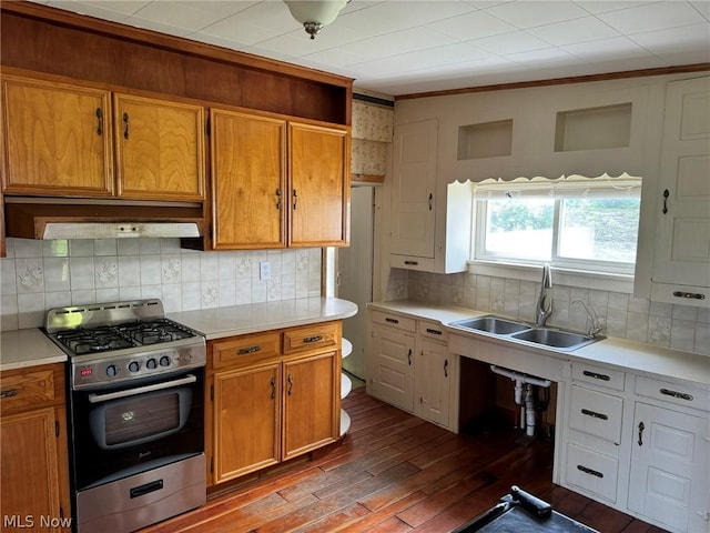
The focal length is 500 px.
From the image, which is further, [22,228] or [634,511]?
[634,511]

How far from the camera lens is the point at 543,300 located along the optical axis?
3498 millimetres

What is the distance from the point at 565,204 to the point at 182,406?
9.24ft

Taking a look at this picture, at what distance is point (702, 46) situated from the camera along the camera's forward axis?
2.39 m

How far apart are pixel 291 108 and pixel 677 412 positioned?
9.39 ft

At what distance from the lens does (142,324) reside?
9.21 feet

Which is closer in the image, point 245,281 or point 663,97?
point 663,97

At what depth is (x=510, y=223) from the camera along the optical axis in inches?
153

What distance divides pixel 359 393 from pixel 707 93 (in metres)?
3.22

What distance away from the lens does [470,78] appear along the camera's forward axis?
327 centimetres

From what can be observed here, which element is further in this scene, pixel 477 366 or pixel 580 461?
pixel 477 366

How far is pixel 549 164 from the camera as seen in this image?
3195mm

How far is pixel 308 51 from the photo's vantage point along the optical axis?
2820 millimetres

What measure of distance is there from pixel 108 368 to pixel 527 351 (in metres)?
2.33

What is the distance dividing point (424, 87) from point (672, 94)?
155 centimetres

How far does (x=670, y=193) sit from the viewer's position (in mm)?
2736

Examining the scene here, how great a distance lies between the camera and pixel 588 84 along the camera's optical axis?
3.01m

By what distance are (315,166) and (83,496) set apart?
2.21 metres

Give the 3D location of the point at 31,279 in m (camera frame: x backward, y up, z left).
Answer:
(-2.59, -0.07, 1.67)

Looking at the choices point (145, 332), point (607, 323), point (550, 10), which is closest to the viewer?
point (550, 10)

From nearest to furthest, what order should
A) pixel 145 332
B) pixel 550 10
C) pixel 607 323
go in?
pixel 550 10
pixel 145 332
pixel 607 323

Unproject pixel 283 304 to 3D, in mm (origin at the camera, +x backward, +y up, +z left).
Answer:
(-3406, -259, 484)

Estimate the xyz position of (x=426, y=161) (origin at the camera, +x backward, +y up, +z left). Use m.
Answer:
(-3.86, 0.80, -0.55)
